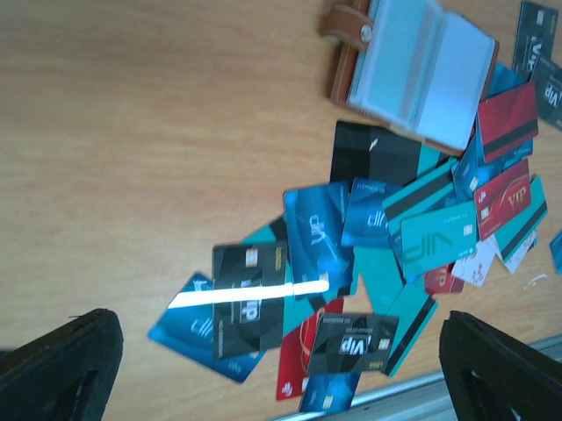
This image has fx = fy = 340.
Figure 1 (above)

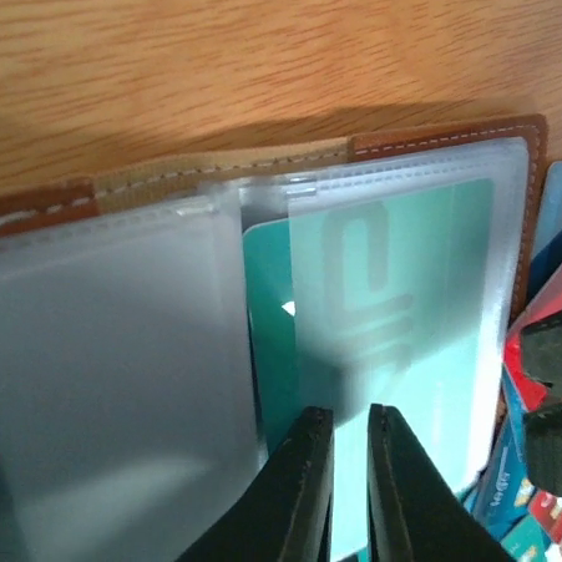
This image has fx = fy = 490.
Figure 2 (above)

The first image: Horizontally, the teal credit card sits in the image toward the right.
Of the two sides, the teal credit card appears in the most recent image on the right.
